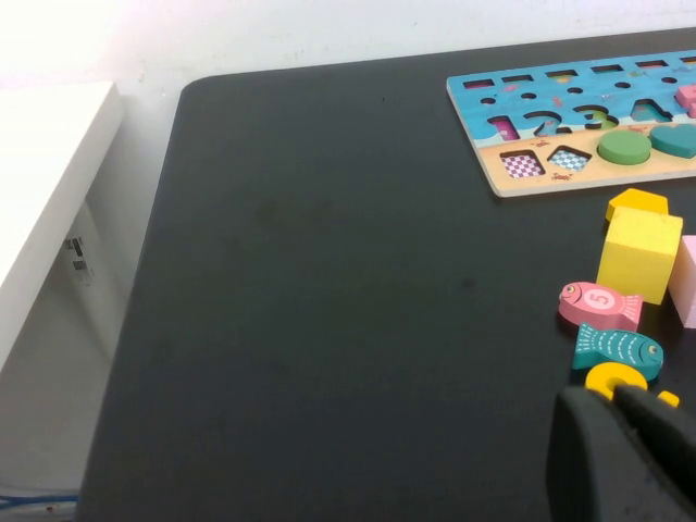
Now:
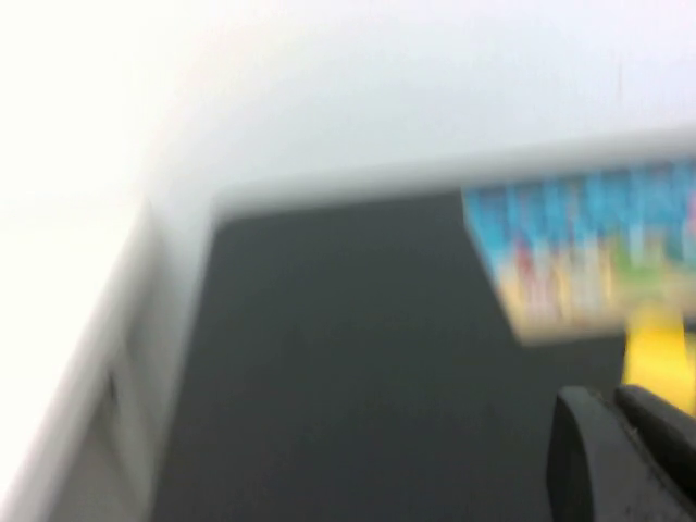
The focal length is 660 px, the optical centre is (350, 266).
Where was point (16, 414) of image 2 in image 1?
out of view
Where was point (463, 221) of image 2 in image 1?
[441, 84]
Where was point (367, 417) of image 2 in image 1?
[333, 279]
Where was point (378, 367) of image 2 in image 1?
[347, 231]
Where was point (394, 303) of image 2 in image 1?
[364, 168]
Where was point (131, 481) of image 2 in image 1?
[100, 346]
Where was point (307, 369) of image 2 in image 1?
[273, 232]
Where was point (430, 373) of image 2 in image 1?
[398, 238]
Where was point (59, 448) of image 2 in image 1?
[16, 306]
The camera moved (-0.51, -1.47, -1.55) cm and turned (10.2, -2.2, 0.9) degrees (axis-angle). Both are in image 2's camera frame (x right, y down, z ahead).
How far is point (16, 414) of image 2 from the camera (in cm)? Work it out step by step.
In image 1: out of view, so can't triangulate
Depth ≈ 44.7 cm
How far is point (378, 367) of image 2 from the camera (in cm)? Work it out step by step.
In image 1: (347, 231)
Lens distortion: small
With the camera's turn undone = (347, 231) rotated by (-10.2, 2.2, -0.9) degrees = (373, 349)
Parallax in y = 349 - 367 = -18 px
Pixels from centre = 349 - 266 = 83 px
Depth = (focal length · move down - pixels from centre · move ahead) / parallax = (660 · (-1.47) - 83 · (-1.55)) / (-18) = (-970.2 - (-128.65)) / (-18) = -841.55 / (-18) = 46.8 cm
